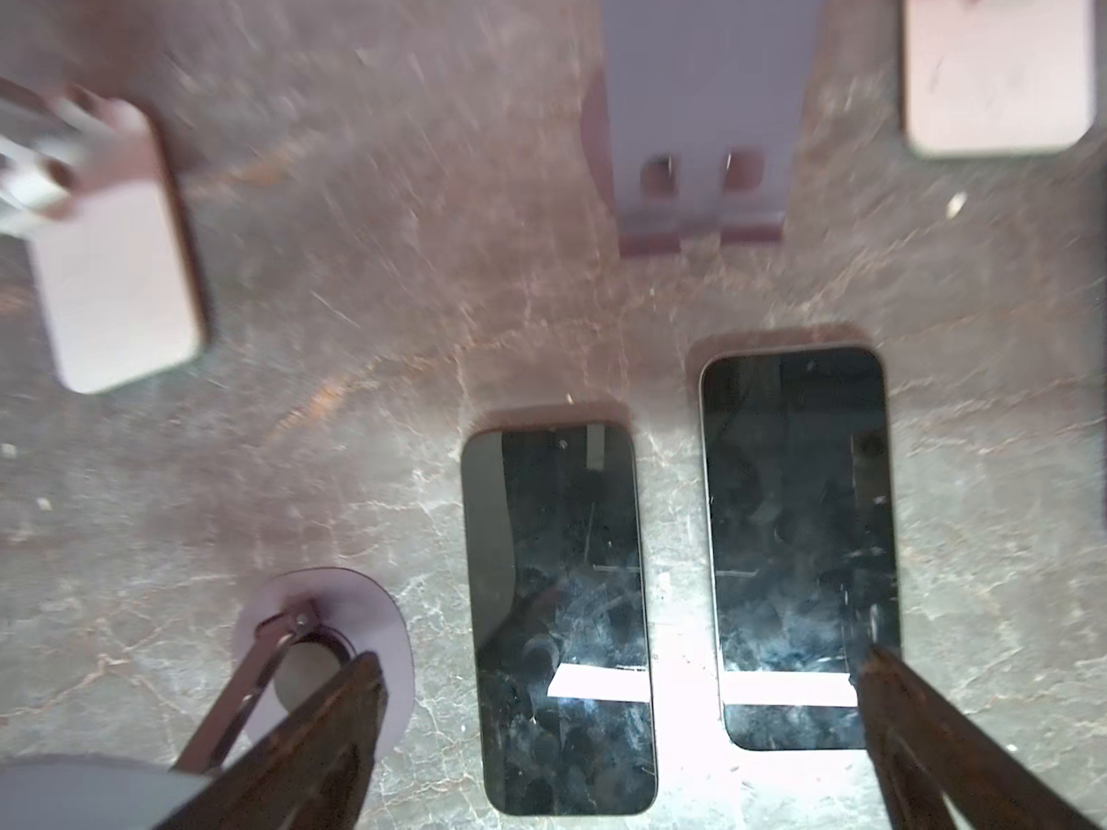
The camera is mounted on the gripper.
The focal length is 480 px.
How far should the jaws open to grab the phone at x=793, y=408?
6.9 centimetres.

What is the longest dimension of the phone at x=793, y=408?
14.8 centimetres.

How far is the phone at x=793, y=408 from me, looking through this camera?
18.4 centimetres.

